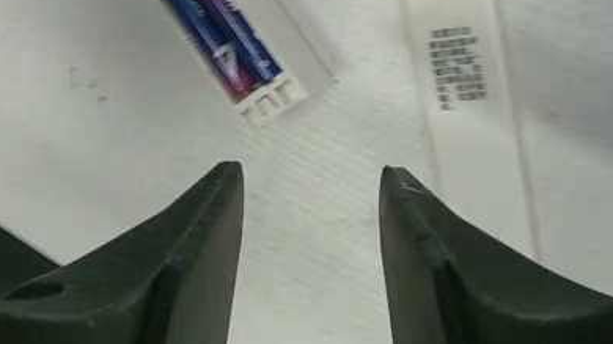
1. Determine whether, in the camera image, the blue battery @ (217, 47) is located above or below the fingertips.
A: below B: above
B: above
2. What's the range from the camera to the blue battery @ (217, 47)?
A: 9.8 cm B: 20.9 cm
B: 20.9 cm
